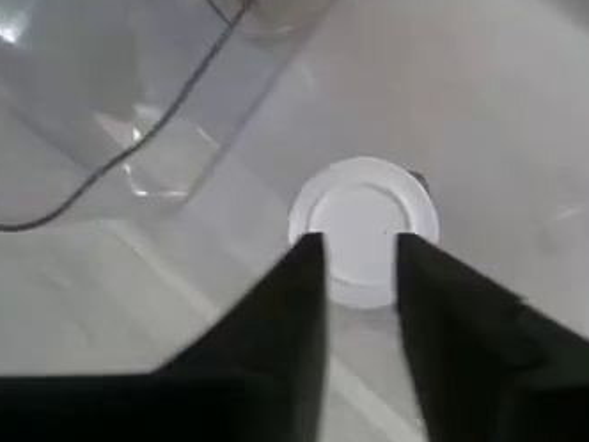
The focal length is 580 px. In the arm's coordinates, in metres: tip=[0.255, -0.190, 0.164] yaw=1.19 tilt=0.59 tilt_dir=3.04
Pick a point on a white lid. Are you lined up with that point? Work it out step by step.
White lid: at (362, 203)
Spot straight below the gripper: (396, 271)
Gap right in the image ≈ -0.007 m
Gap up in the image ≈ 0.019 m
Image right, in the arm's axes = (cos(yaw), sin(yaw)) = (cos(1.19), sin(1.19)) = (0.372, 0.928)
Image up, in the arm's axes = (-sin(yaw), cos(yaw)) = (-0.928, 0.372)
Move = gap right · image right + gap up · image up = -0.007 · (0.372, 0.928) + 0.019 · (-0.928, 0.372) = (-0.020, 0.001) m
Goal = tip + move = (0.255, -0.190) + (-0.020, 0.001) = (0.235, -0.189) m
Distance to move = √((-0.020)² + 0.001²) = 0.02002 m
Lined up (within 0.02 m)? 0.02002 ≥ 0.02, so no
